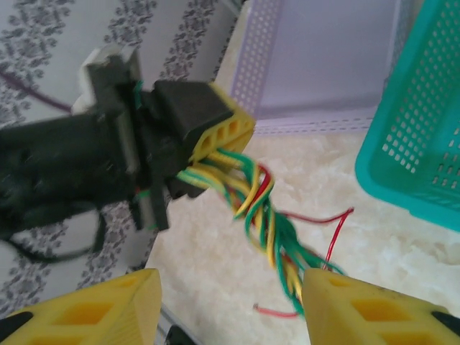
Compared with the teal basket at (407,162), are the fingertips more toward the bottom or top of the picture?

Bottom.

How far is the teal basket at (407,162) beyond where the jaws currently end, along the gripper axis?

21.9 cm.

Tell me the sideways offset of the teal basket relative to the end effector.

Right 19.9 cm.

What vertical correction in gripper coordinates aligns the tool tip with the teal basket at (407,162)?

Down 5.0 cm.

